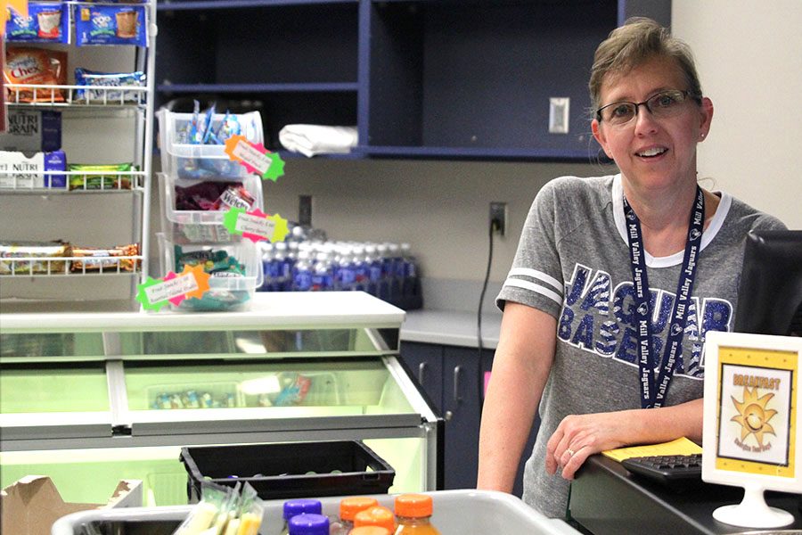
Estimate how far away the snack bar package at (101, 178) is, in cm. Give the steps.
Edge pixels: (68, 178), (132, 176)
True span ~ 14.6 cm
Span in pixels = sqrt((132 - 68)**2 + (178 - 176)**2) = 64 px
Focal length ~ 1030 px
Depth = focal length * true span / span in pixels = 1030 * 14.6 / 64 = 235.0 cm
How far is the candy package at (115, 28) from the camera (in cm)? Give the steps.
Edge pixels: (74, 25), (146, 25)
True span ~ 16.3 cm
Span in pixels = 146 - 74 = 72 px
Depth = focal length * true span / span in pixels = 1030 * 16.3 / 72 = 233.2 cm
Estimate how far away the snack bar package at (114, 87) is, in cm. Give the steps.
Edge pixels: (75, 82), (145, 86)
True span ~ 15.7 cm
Span in pixels = sqrt((145 - 75)**2 + (86 - 82)**2) = 70 px
Depth = focal length * true span / span in pixels = 1030 * 15.7 / 70 = 231.0 cm
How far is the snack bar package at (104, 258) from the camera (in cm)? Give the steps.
Edge pixels: (70, 261), (140, 258)
True span ~ 15.8 cm
Span in pixels = sqrt((140 - 70)**2 + (261 - 258)**2) = 70 px
Depth = focal length * true span / span in pixels = 1030 * 15.8 / 70 = 232.5 cm
